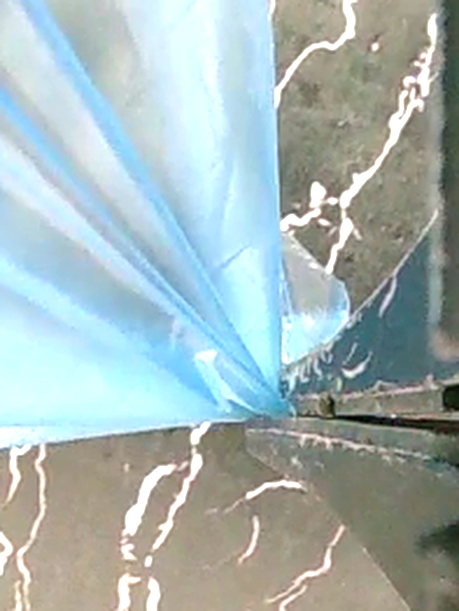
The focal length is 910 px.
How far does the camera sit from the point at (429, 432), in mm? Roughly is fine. Around 80 millimeters.
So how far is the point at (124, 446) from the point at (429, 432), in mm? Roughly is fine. Best guess: 221 millimeters.
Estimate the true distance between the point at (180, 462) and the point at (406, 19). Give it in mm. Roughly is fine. I get 151 millimeters.
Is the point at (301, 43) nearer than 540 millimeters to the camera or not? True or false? True
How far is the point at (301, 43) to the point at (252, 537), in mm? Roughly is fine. Just about 155 millimeters.
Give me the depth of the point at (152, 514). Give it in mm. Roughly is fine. Close to 296 millimeters.
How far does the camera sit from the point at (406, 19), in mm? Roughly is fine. It's 280 millimeters away.
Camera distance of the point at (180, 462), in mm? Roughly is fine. It's roughly 295 millimeters from the lens.
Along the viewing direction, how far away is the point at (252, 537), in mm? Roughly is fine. I'd estimate 298 millimeters.
